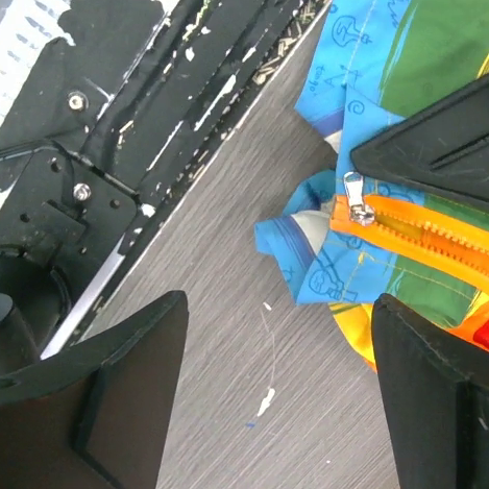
Q: I need to know whether the small metal zipper slider near [363, 215] is less than 1.7 in from the hand's fingertips. Answer in JSON.
A: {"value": false}
Q: How far should the end effector advance along its axis to be level with the orange zipper teeth near [428, 253] (inches)? No need to be exact. Answer in JSON.
A: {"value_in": 2}
Q: With respect to the gripper, is the orange zipper teeth near [428, 253] located on the left or on the right? Answer in JSON.
A: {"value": "right"}
